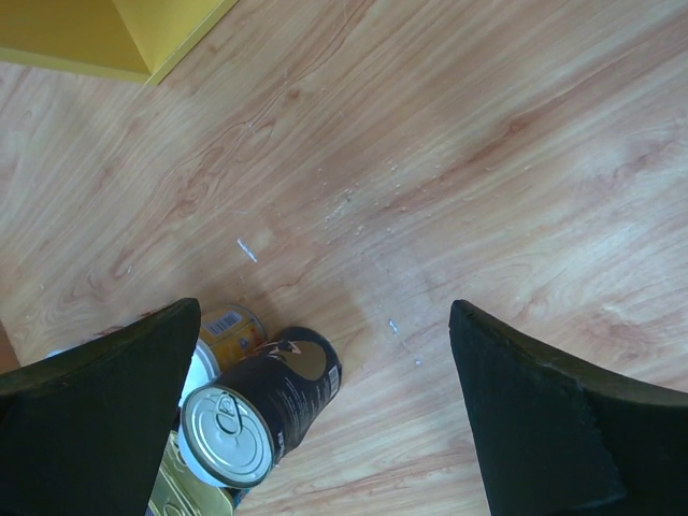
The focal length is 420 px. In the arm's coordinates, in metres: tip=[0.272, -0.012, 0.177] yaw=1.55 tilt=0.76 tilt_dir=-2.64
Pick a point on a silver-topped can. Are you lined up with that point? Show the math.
Silver-topped can: at (242, 421)
Going straight down, the gripper lands at: (431, 236)
Offset right in the picture ≈ -0.091 m
Offset up in the picture ≈ -0.111 m
Picture right, in the arm's axes = (cos(yaw), sin(yaw)) = (cos(1.55), sin(1.55)) = (0.021, 1.000)
Picture up, in the arm's axes = (-sin(yaw), cos(yaw)) = (-1.000, 0.021)
Move = offset right * picture right + offset up * picture up = -0.091 * (0.021, 1.000) + (-0.111) * (-1.000, 0.021) = (0.109, -0.093) m
Goal = tip + move = (0.272, -0.012) + (0.109, -0.093) = (0.381, -0.105) m
Distance to move = sqrt(0.109^2 + (-0.093)^2) = 0.143 m
Lined up (within 0.02 m)? 0.143 >= 0.02, so no
